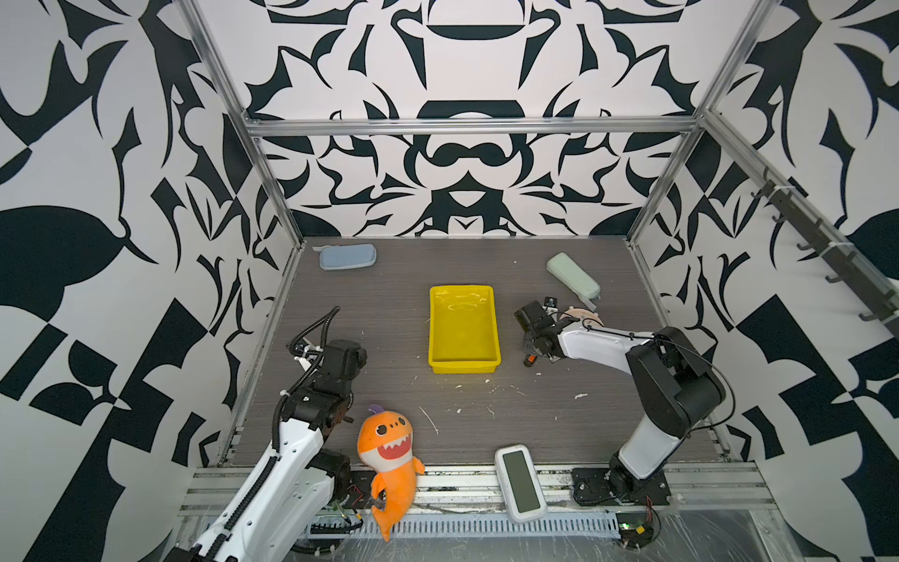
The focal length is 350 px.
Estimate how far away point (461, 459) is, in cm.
79.7
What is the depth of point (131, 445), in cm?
61.9
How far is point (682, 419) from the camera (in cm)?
46.5
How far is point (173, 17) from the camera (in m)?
0.741
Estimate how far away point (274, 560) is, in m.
0.508
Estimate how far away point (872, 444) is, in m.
0.566
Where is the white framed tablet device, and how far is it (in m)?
(521, 488), 0.714 m
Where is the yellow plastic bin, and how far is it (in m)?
(463, 336), 1.004 m
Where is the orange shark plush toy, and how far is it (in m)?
(385, 441), 0.734 m
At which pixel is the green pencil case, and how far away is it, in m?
(581, 284), 1.085 m
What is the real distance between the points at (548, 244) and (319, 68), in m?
0.866
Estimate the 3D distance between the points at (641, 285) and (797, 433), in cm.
53.6
